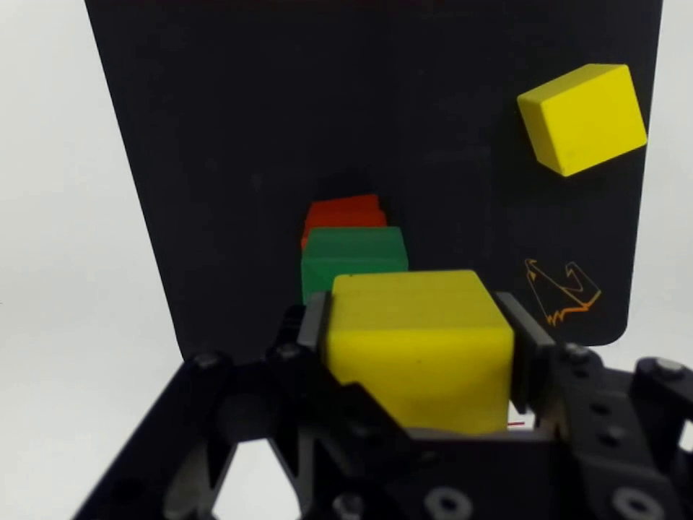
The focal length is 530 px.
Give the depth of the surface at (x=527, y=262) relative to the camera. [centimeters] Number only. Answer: 41.5
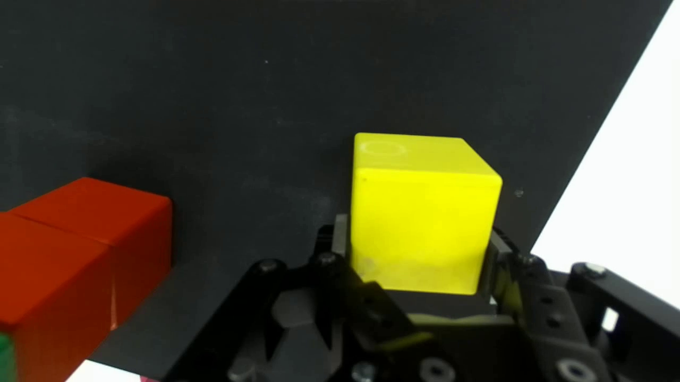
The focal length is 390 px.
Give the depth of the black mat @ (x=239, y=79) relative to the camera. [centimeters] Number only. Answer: 18.9
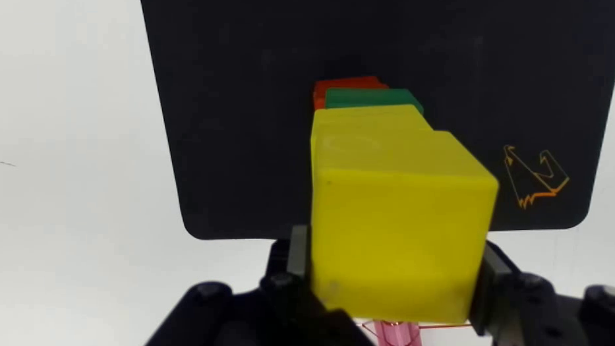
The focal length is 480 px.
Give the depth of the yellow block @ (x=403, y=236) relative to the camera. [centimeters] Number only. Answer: 14.1
